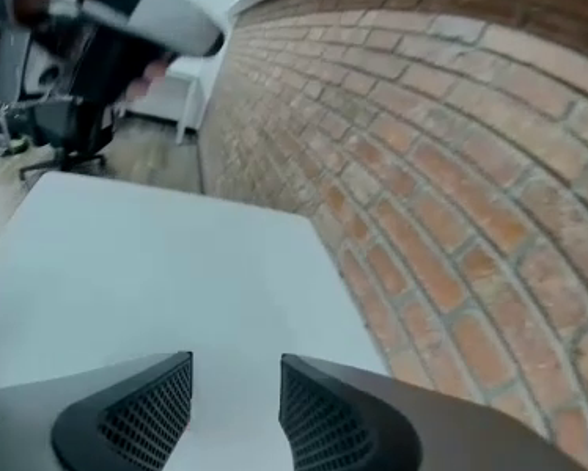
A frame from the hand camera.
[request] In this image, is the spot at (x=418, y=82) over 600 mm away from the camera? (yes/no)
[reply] no
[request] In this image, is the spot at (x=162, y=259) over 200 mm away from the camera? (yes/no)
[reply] yes
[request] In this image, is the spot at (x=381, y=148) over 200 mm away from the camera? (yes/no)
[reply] yes
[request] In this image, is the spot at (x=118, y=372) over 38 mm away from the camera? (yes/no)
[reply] yes
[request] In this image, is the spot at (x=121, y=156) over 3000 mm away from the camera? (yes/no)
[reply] no
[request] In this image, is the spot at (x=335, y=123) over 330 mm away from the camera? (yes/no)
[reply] yes
